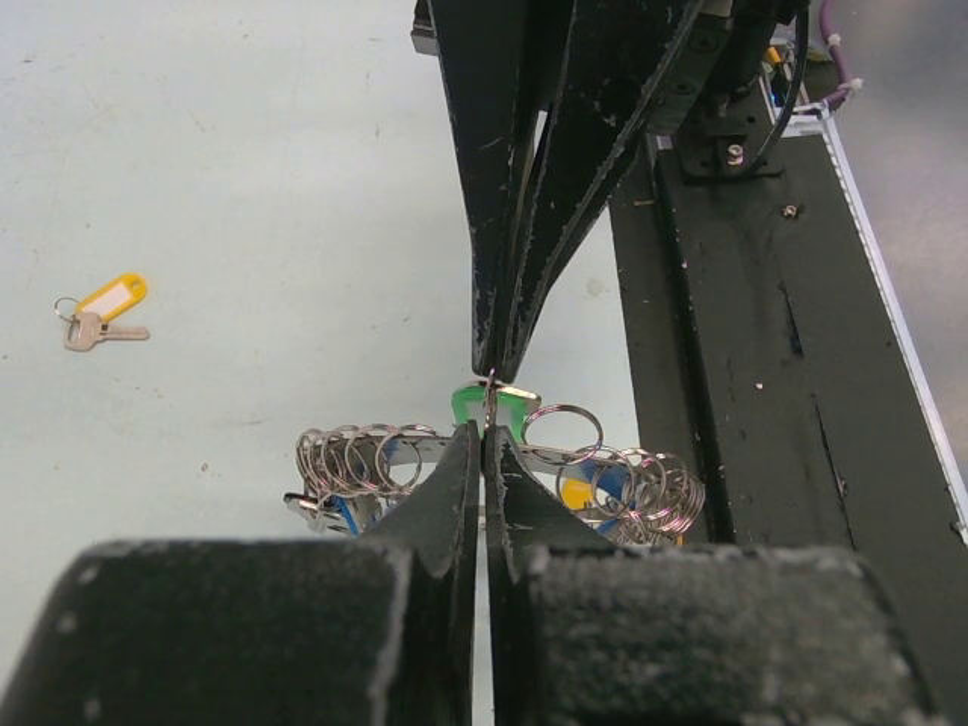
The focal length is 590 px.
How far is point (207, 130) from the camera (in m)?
0.448
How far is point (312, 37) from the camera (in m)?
0.490
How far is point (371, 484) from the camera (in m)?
0.188
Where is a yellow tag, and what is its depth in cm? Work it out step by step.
Location: (123, 294)
Edges: (93, 312), (142, 279)
Apparent span = √((142 − 93)² + (312 − 279)²) = 59 px
Actual span ≈ 3.6 cm
Depth = focal length × actual span / apparent span = 590 × 3.6 / 59 = 36.0 cm
